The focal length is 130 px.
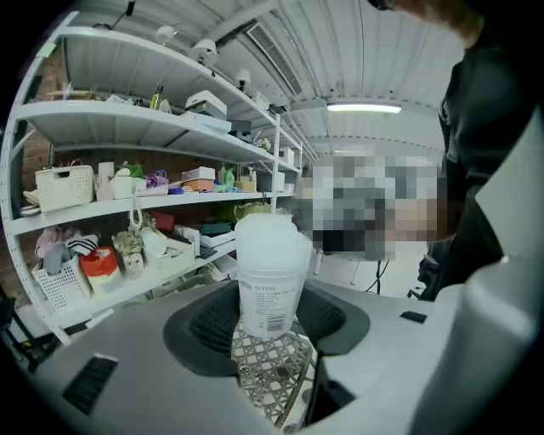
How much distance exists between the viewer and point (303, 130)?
3.279 meters

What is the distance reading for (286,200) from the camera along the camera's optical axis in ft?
8.118

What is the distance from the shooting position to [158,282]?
0.503 m

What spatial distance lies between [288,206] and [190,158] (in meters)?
1.836

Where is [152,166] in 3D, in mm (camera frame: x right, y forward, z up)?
(-982, 832, 431)

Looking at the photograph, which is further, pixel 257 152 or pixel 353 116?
pixel 353 116

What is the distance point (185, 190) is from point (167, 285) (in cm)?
77.0

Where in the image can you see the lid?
(269, 231)

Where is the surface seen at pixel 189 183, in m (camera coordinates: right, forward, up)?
(-0.552, 0.813, 0.244)

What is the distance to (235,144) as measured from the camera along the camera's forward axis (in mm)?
858

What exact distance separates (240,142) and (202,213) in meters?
0.893

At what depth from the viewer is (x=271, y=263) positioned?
76 mm

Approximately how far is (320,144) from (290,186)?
316.0 centimetres

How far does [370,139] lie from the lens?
290.6 centimetres

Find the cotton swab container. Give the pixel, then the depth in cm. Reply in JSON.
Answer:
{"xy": [272, 272], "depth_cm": 7.6}

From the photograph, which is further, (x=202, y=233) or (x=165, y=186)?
(x=202, y=233)

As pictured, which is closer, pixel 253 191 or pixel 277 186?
pixel 253 191

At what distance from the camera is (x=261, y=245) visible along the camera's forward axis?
0.256 ft

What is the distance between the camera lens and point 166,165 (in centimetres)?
93.5
